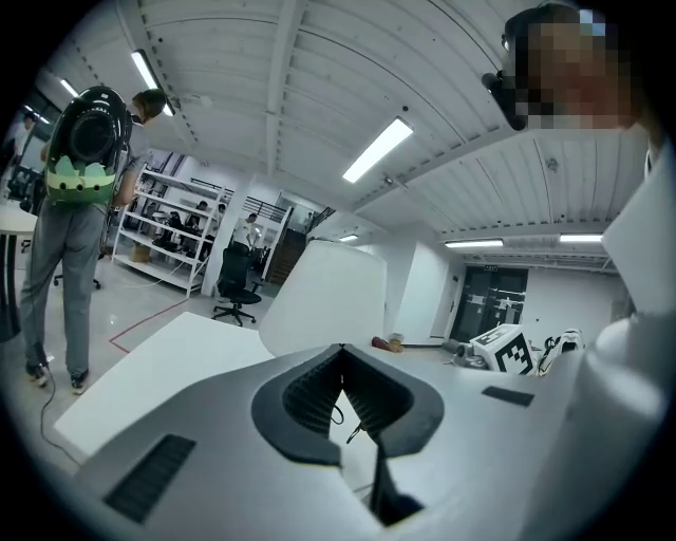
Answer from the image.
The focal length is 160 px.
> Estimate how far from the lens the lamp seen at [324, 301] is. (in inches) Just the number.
8.1
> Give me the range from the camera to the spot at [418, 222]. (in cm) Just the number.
337.8
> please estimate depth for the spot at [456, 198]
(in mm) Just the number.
2179
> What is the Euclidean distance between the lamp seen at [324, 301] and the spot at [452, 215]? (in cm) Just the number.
349.1
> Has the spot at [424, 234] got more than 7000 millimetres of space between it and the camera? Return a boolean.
False
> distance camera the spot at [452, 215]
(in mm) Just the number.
2659
